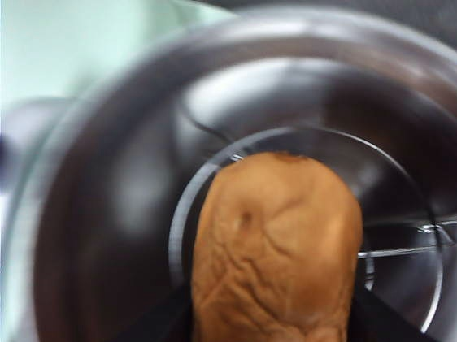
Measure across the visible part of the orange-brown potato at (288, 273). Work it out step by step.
True size ~ 4.3 cm
Edge pixels: (192, 268), (354, 278)
Apparent size = sqrt((354 - 192)**2 + (278 - 268)**2) = 162 px
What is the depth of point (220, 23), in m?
0.127
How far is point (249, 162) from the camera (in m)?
0.101
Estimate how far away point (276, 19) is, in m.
0.125
